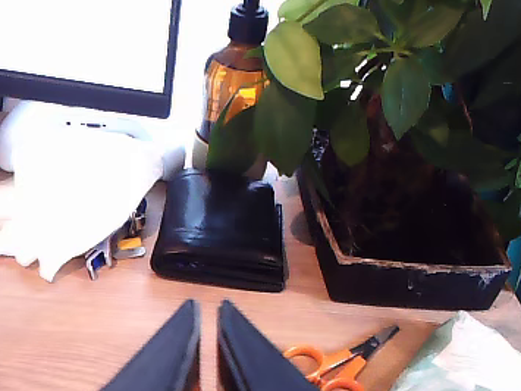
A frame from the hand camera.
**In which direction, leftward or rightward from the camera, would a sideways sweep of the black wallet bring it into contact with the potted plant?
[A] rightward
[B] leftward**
A

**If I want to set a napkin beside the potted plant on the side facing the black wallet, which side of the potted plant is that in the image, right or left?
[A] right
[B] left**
B

